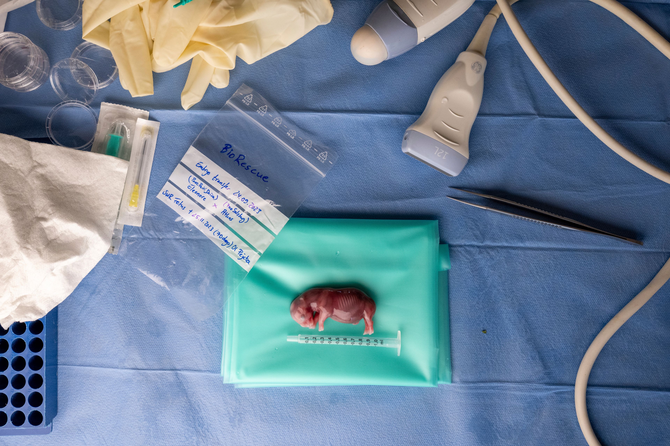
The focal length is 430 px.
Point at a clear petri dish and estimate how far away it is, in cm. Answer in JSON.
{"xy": [71, 125], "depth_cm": 32.5}
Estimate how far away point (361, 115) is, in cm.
32.8
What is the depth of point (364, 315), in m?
0.303
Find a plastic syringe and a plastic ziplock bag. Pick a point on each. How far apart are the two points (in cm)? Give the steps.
Plastic syringe: at (347, 341), depth ≈ 31.2 cm
Plastic ziplock bag: at (226, 203), depth ≈ 32.2 cm
Offset in the image plane ≈ 13.5 cm
Depth offset = 32.2 - 31.2 = 1.0 cm
Distance = sqrt(offset in the image plane^2 + depth offset^2) = sqrt(13.5^2 + 1.0^2) = 13.5 cm
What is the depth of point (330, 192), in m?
0.327
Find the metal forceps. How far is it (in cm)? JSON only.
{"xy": [542, 217], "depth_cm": 32.0}
